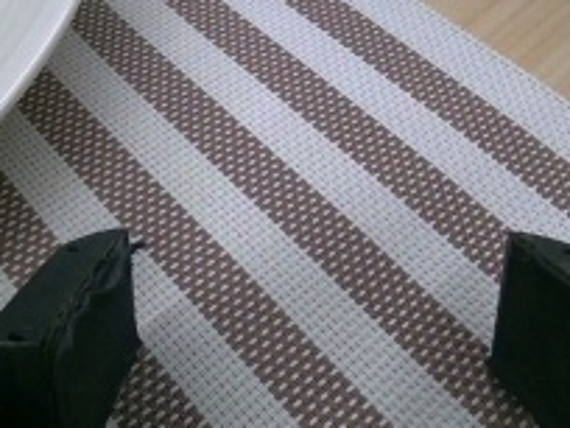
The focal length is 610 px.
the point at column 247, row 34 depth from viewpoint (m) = 0.15
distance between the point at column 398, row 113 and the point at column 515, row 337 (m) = 0.06
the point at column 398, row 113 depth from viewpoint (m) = 0.13
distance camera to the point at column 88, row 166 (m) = 0.12
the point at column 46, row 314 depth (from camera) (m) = 0.07
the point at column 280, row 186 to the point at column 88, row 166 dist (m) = 0.04
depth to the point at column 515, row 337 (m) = 0.09
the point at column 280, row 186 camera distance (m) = 0.12
